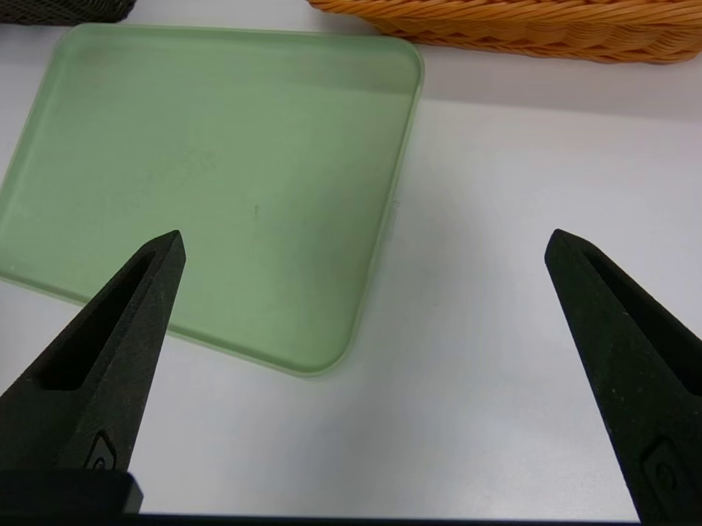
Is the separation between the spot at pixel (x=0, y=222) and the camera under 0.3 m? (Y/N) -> N
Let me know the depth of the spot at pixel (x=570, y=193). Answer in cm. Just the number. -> 32.6
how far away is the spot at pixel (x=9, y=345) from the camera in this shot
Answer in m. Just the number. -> 0.409
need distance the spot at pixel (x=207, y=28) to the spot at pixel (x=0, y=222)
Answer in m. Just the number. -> 0.276
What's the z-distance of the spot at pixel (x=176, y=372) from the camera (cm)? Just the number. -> 36.4
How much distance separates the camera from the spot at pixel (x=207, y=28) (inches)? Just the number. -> 16.7
